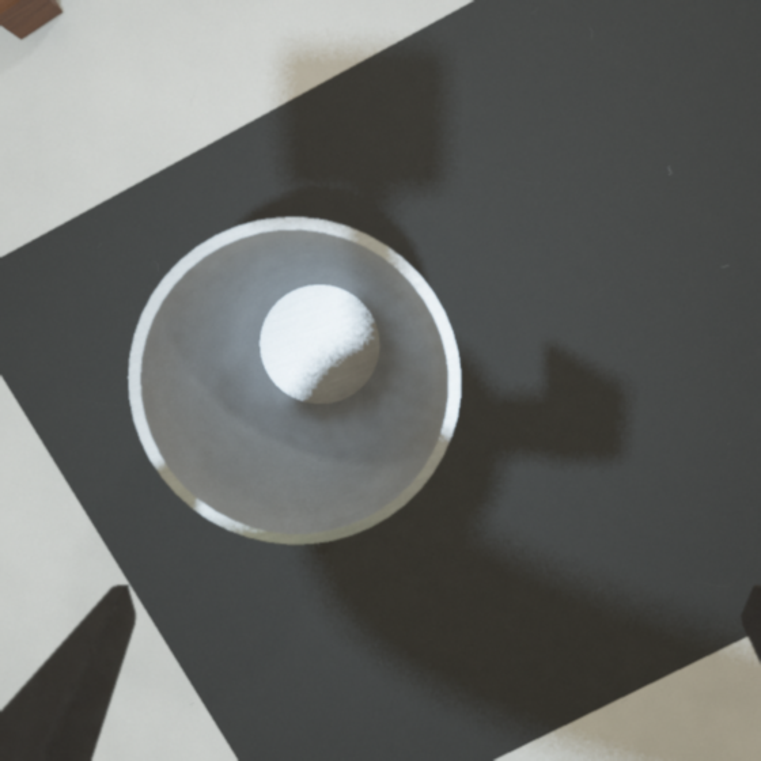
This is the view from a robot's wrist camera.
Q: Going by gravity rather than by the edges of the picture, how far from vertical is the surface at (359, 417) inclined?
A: 13°
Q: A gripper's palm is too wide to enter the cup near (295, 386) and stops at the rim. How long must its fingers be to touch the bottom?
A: 0.105 m
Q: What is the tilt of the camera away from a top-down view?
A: 9°
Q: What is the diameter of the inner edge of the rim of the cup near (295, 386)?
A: 0.077 m
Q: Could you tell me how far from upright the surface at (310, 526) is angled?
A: 2°
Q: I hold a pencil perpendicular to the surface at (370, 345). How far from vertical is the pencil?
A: 0°
